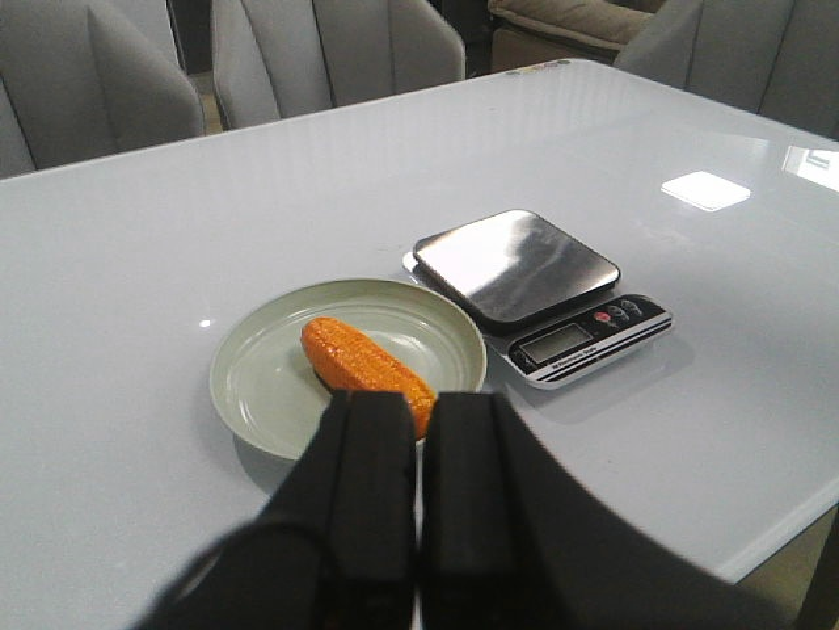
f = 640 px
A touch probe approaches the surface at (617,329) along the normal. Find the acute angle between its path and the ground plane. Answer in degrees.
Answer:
88 deg
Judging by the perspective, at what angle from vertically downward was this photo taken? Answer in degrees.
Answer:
52 deg
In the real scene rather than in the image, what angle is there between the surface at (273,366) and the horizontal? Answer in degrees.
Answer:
6 deg
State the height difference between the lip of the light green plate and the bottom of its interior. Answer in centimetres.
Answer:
2.2 cm
